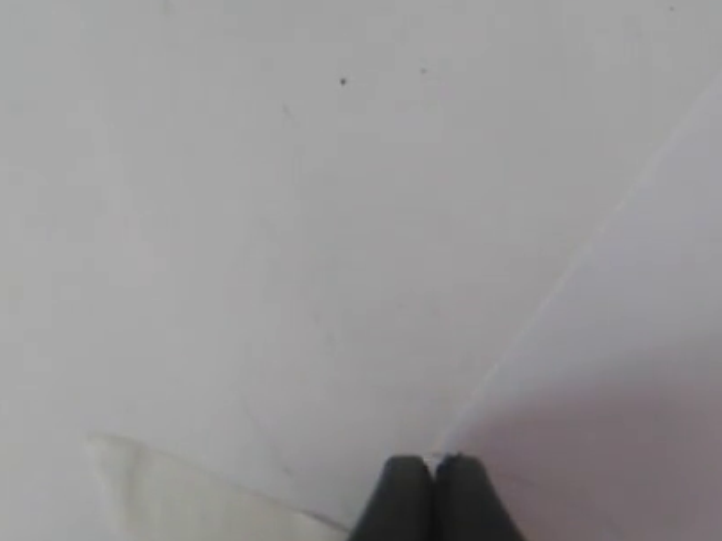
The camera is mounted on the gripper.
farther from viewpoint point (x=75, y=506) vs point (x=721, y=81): Point (x=721, y=81).
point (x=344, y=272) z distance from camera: 5.0 inches.
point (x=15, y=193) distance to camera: 4.8 inches.
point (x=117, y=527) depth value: 4.6 inches.
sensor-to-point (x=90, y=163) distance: 4.9 inches.
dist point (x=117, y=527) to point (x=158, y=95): 2.3 inches.
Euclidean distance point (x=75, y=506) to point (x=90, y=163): 1.8 inches.
